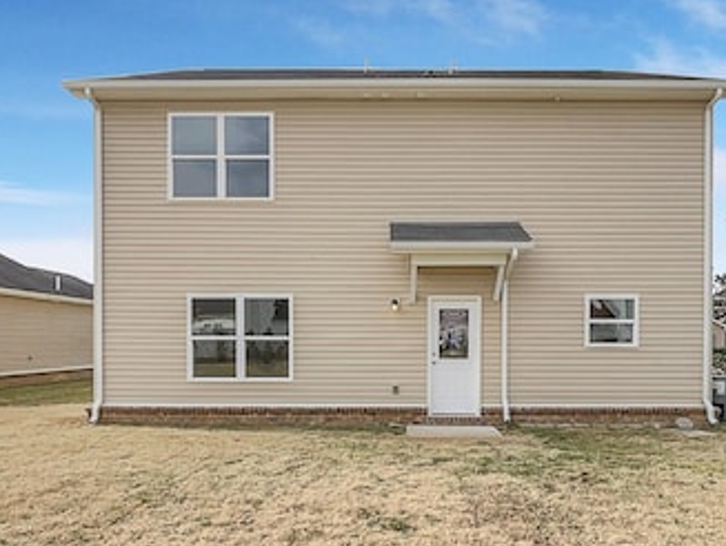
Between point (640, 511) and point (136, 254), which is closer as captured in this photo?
point (640, 511)

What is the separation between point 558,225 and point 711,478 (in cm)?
534

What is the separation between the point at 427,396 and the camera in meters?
10.5

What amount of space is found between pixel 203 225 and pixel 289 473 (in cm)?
556

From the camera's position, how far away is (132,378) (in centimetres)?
1082

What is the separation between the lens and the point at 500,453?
308 inches

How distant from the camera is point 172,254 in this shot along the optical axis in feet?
36.1

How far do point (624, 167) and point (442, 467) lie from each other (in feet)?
21.5

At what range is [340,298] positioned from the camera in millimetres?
10697

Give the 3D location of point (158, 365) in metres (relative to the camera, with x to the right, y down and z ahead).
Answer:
(-3.59, 1.67, 10.82)

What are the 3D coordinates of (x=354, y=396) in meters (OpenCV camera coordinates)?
(-0.14, 2.20, 10.50)

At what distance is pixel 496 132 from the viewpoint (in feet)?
35.7

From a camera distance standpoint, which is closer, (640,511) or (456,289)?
(640,511)

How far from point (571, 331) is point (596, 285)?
0.92m

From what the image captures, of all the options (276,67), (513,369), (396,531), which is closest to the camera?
(396,531)

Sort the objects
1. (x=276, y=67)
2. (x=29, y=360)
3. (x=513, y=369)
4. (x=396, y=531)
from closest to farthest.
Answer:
(x=396, y=531)
(x=513, y=369)
(x=276, y=67)
(x=29, y=360)

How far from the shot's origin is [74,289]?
24549 millimetres

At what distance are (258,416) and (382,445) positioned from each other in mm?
2883

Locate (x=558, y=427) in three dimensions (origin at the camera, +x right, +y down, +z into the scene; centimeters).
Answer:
(336, 265, 992)

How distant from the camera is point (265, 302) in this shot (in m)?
10.8

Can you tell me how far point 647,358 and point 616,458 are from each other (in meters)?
3.41

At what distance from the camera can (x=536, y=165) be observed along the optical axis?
35.3ft
